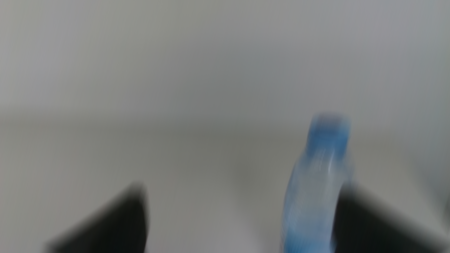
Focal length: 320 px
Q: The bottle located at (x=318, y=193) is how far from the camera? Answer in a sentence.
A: From the lens, the bottle located at (x=318, y=193) is about 25.0 cm away.
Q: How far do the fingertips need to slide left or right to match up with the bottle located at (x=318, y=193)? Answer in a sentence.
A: To line the gripper up with the bottle located at (x=318, y=193), it needs to move 6.7 cm right.
